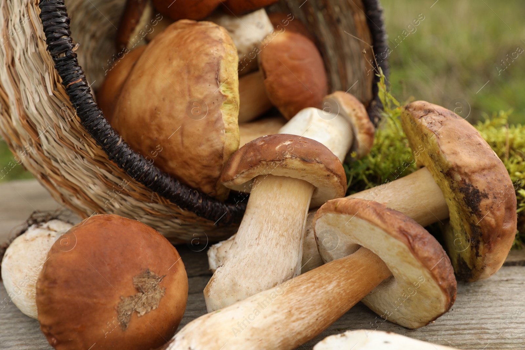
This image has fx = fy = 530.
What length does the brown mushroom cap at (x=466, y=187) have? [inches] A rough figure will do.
4 in, roughly.
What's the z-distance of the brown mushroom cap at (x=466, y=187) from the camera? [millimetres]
Around 285 mm.
